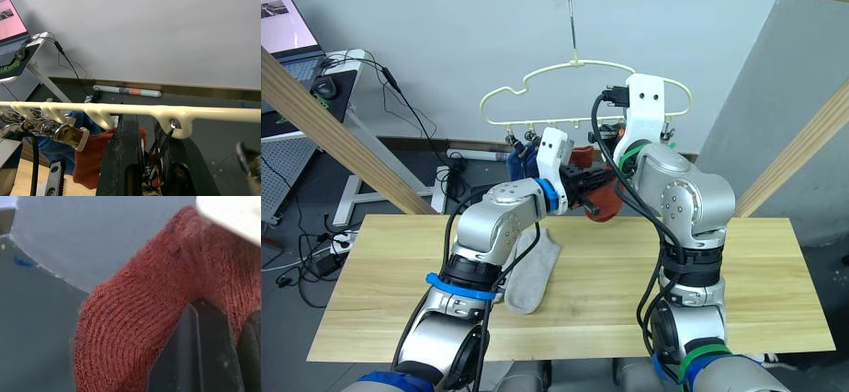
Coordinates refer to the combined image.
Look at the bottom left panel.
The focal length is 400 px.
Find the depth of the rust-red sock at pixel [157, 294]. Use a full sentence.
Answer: Seen from the camera, the rust-red sock at pixel [157, 294] lies at a depth of 101 mm.
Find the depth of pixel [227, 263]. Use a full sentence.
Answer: Seen from the camera, pixel [227, 263] lies at a depth of 87 mm.
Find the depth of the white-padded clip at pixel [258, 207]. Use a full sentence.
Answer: Seen from the camera, the white-padded clip at pixel [258, 207] lies at a depth of 77 mm.
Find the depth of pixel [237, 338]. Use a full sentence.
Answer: Seen from the camera, pixel [237, 338] lies at a depth of 85 mm.
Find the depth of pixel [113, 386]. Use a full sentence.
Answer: Seen from the camera, pixel [113, 386] lies at a depth of 98 mm.
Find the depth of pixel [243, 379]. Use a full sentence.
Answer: Seen from the camera, pixel [243, 379] lies at a depth of 70 mm.
